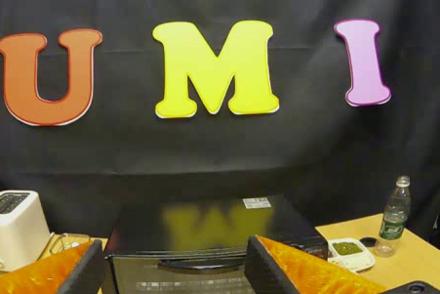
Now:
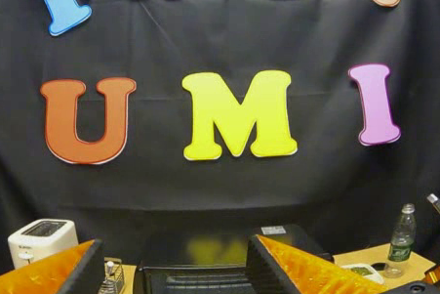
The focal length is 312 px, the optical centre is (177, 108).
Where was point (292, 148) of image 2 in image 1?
[273, 106]
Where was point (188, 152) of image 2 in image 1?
[160, 110]
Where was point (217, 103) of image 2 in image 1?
[191, 55]
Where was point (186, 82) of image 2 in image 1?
[158, 32]
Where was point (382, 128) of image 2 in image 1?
[371, 88]
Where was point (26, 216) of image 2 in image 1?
out of view
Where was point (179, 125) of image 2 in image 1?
[149, 79]
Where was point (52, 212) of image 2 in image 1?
[14, 180]
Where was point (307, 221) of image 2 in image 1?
[291, 188]
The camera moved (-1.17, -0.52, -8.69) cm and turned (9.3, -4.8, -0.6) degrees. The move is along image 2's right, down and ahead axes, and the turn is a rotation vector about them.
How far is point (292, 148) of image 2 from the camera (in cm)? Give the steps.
Same point in image 1: (273, 106)
Lens distortion: too large to triangulate
Depth ≈ 87.3 cm
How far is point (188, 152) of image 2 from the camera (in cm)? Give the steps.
Same point in image 1: (160, 110)
Lens distortion: too large to triangulate
Depth ≈ 89.6 cm
